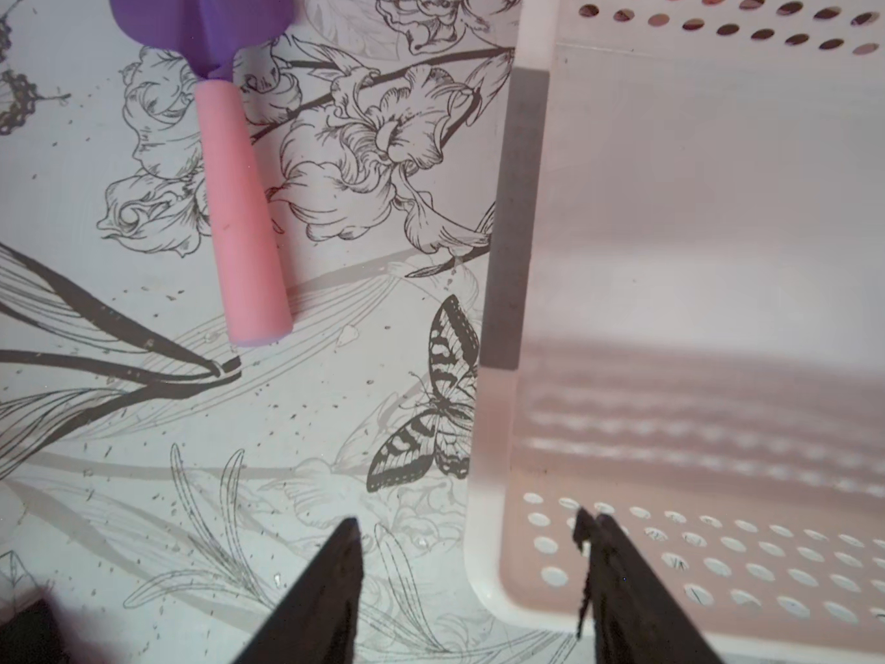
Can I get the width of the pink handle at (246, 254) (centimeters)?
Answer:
2.2 cm
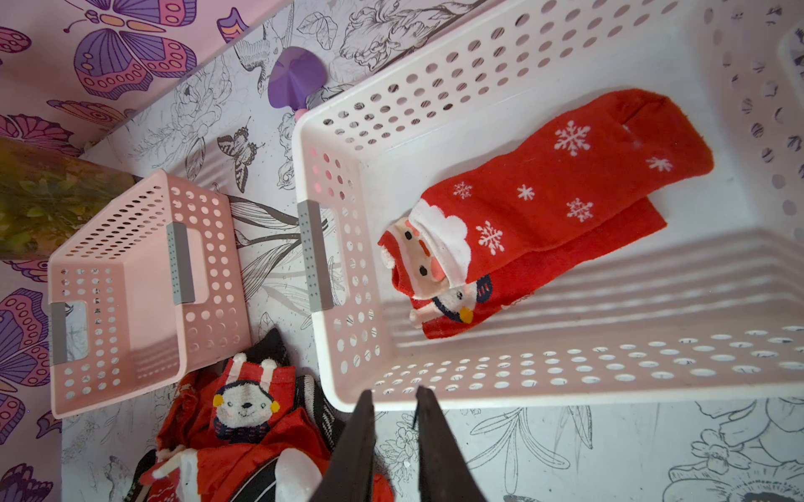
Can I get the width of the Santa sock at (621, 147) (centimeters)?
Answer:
7.3 cm
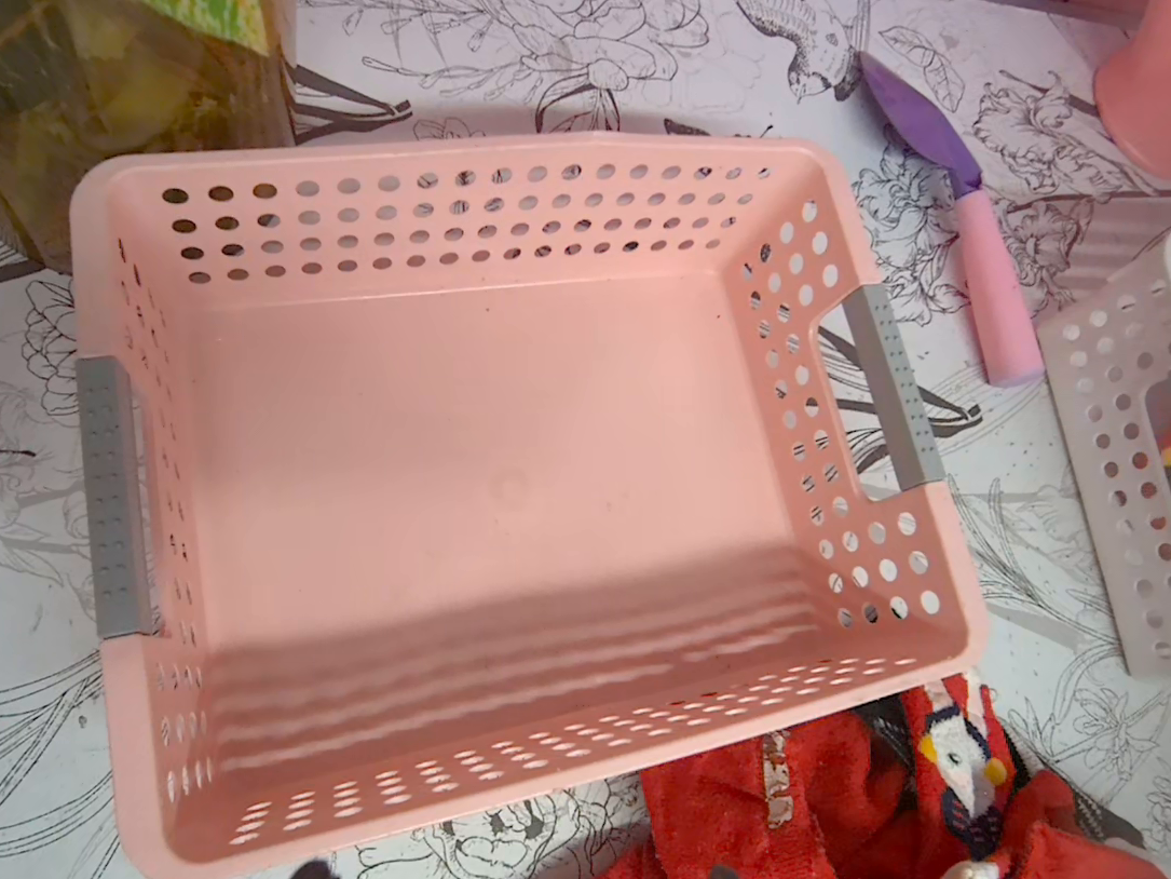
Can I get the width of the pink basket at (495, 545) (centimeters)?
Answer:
29.2 cm
